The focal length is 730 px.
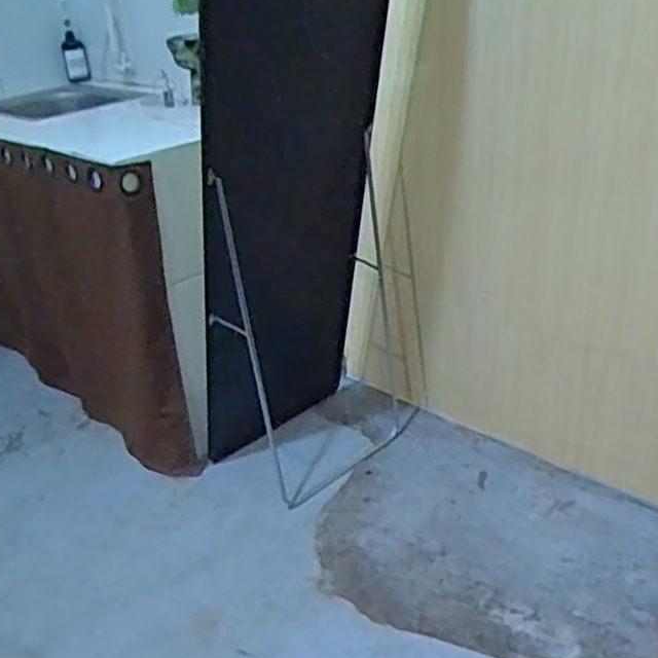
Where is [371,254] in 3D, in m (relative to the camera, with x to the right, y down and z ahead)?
(0.108, -0.188, 1.857)

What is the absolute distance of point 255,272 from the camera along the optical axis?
1.646 metres

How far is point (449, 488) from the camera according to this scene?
1708 mm

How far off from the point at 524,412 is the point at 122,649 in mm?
1023

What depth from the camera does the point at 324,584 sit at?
1454 millimetres

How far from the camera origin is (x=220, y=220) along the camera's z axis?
1.534 meters

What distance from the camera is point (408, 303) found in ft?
6.444

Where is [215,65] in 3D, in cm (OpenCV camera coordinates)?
(-21.7, -50.3, 140.2)

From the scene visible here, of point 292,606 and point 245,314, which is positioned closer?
point 292,606

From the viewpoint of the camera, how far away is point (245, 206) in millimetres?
1552

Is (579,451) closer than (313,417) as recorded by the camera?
Yes

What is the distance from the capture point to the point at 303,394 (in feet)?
6.334

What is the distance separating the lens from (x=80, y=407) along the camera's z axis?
82.02 inches

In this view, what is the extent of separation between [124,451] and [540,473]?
103.7cm

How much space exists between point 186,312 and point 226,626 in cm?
66.5

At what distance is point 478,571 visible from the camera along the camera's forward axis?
1450 mm

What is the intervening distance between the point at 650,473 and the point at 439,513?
1.493 ft

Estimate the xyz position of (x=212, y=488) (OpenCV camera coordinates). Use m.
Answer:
(-0.276, 0.378, 1.723)

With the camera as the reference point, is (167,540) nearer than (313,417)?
Yes

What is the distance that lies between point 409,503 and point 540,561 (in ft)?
1.058

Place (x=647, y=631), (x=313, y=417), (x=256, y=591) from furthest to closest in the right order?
(x=313, y=417) → (x=256, y=591) → (x=647, y=631)

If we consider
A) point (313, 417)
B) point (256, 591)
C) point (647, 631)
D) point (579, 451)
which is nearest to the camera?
point (647, 631)

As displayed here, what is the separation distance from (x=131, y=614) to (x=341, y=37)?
1249 millimetres
